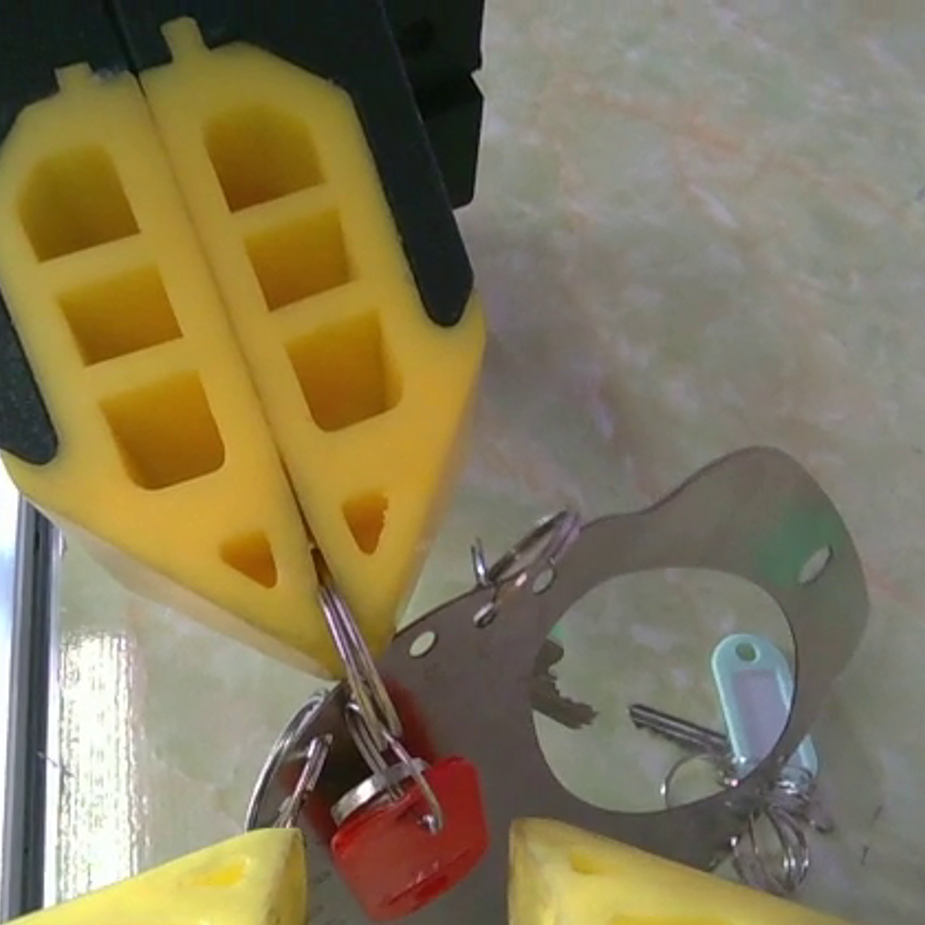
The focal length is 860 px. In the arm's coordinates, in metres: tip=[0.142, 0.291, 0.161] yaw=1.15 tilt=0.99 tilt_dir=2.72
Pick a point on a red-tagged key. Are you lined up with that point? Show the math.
Red-tagged key: pixel (397, 864)
Spot straight below the gripper: (408, 890)
Offset right in the picture ≈ -0.001 m
Offset up in the picture ≈ 0.003 m
Picture right, in the arm's axes = (cos(yaw), sin(yaw)) = (cos(1.15), sin(1.15)) = (0.408, 0.913)
Picture up, in the arm's axes = (-sin(yaw), cos(yaw)) = (-0.913, 0.408)
Move = offset right · picture right + offset up · picture up = -0.001 · (0.408, 0.913) + 0.003 · (-0.913, 0.408) = (-0.003, 0.000) m
Goal = tip + move = (0.142, 0.291) + (-0.003, 0.000) = (0.139, 0.291) m
Length of the move = √((-0.003)² + 0.000²) = 0.003 m
Lined up (within 0.02 m)? 0.003 < 0.02, so yes
